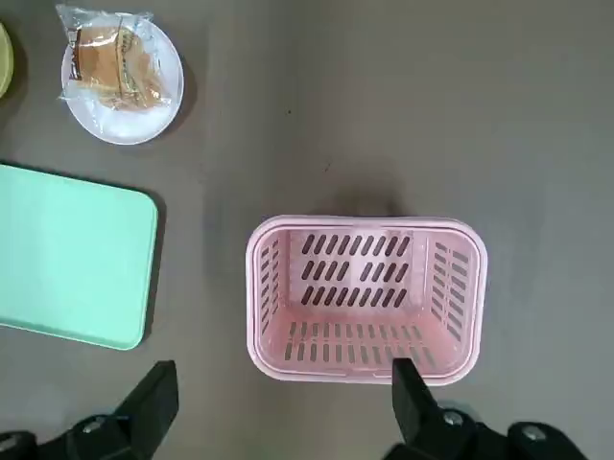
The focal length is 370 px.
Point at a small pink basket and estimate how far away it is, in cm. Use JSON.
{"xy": [265, 288], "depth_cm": 48.2}
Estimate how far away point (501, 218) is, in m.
0.555
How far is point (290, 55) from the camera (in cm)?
53.8
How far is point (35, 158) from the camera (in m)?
0.583
